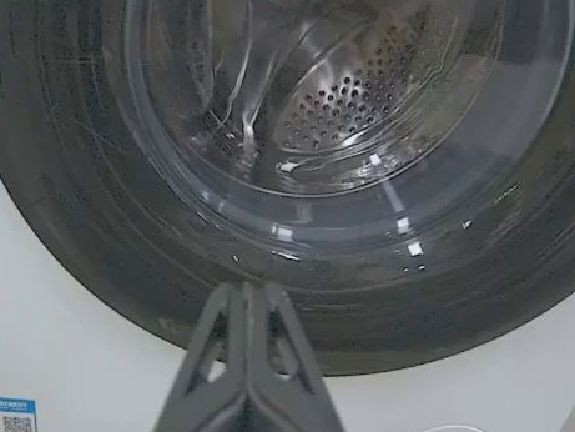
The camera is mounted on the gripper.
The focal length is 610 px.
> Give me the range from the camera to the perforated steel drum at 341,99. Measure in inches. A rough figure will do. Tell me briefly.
That's 19 inches.
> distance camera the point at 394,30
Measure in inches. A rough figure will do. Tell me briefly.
Somewhere near 19 inches.
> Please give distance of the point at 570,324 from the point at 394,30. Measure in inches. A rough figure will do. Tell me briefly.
They're about 12 inches apart.
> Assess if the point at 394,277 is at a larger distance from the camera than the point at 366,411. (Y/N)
N
